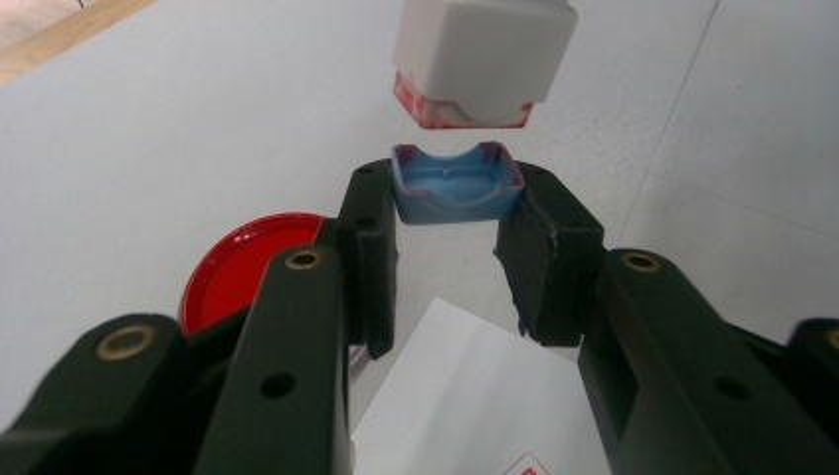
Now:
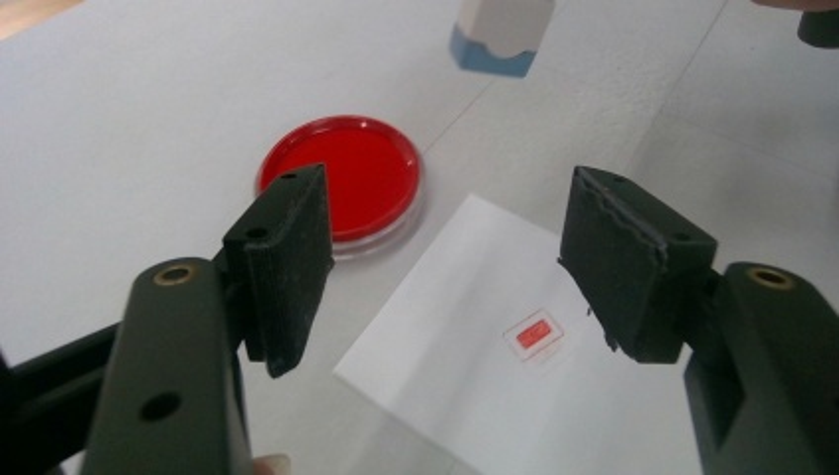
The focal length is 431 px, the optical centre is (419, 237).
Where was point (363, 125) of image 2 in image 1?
[300, 223]
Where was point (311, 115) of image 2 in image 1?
[250, 210]
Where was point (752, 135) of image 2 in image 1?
[753, 194]
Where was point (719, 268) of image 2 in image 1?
hidden
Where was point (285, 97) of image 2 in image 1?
[223, 187]
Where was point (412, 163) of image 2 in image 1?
hidden
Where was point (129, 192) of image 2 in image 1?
[34, 325]
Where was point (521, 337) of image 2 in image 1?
out of view
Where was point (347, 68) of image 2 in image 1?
[292, 144]
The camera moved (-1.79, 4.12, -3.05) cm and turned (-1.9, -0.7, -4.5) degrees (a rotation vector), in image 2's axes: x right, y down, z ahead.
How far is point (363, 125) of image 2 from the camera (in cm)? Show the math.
Same point in image 1: (300, 223)
Lens distortion: small
Without the rotation = (300, 223) rotated by (1.9, 0.7, 4.5) degrees = (307, 200)
Parallax in y = 200 - 125 = 75 px
Pixels from centre = 200 - 237 = -37 px
Depth = (focal length × move down - pixels from centre × move ahead) / parallax = (431 × 4.12 - (-37) × (-3.05)) / 75 = (1775.72 - 112.85) / 75 = 1662.87 / 75 = 22.2 cm
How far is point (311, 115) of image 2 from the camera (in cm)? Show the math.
Same point in image 1: (250, 210)
Lens distortion: small
Without the rotation = (250, 210) rotated by (1.9, 0.7, 4.5) degrees = (259, 183)
Parallax in y = 183 - 115 = 68 px
Pixels from centre = 183 - 237 = -54 px
Depth = (focal length × move down - pixels from centre × move ahead) / parallax = (431 × 4.12 - (-54) × (-3.05)) / 68 = (1775.72 - 164.7) / 68 = 1611.02 / 68 = 23.7 cm
